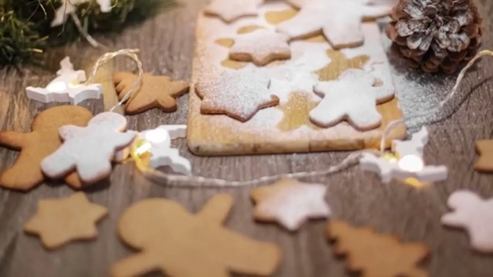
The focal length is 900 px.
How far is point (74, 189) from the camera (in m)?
0.629
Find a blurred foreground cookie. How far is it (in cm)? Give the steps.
Position in the image: (65, 220)
Opposite edges: (24, 229), (107, 211)
Span in the image = sqrt((107 - 24)**2 + (229 - 211)**2) = 85 px
Actual span ~ 5.7 cm
Depth = focal length * actual span / span in the image = 900 * 5.7 / 85 = 60.4 cm
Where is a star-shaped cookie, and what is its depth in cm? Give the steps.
Position in the image: (235, 94)
Opposite edges: (199, 96), (276, 96)
Span in the image = 276 - 199 = 77 px
Actual span ~ 5.8 cm
Depth = focal length * actual span / span in the image = 900 * 5.8 / 77 = 67.8 cm
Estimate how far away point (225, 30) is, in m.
0.767
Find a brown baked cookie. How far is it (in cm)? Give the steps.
Position in the image: (149, 91)
Opposite edges: (114, 87), (186, 92)
Span in the image = sqrt((186 - 114)**2 + (92 - 87)**2) = 72 px
Actual span ~ 5.5 cm
Depth = focal length * actual span / span in the image = 900 * 5.5 / 72 = 68.8 cm
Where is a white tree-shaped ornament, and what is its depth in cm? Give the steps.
Position in the image: (406, 162)
Opposite edges: (359, 162), (445, 166)
Span in the image = sqrt((445 - 359)**2 + (166 - 162)**2) = 86 px
Actual span ~ 6.0 cm
Depth = focal length * actual span / span in the image = 900 * 6.0 / 86 = 62.8 cm
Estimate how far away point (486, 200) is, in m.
0.605
